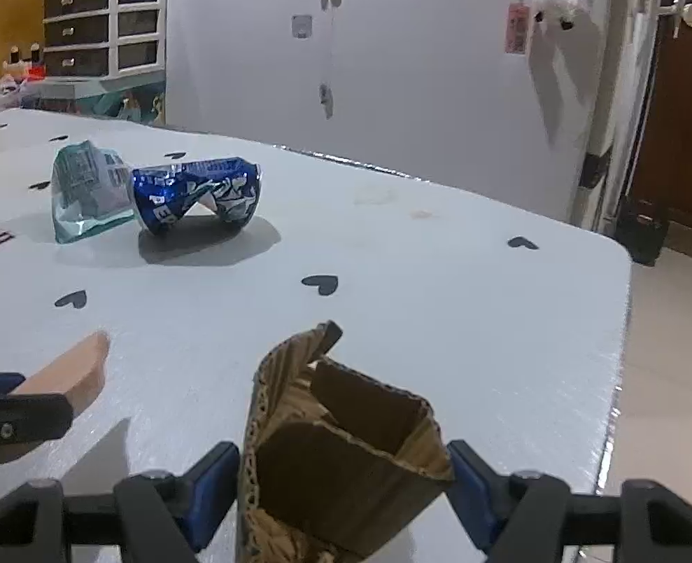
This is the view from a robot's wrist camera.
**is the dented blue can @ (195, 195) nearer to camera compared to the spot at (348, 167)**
Yes.

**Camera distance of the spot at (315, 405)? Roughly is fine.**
About 6 in.

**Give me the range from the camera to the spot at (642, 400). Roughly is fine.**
About 54 in.

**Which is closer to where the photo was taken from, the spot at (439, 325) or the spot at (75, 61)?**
The spot at (439, 325).

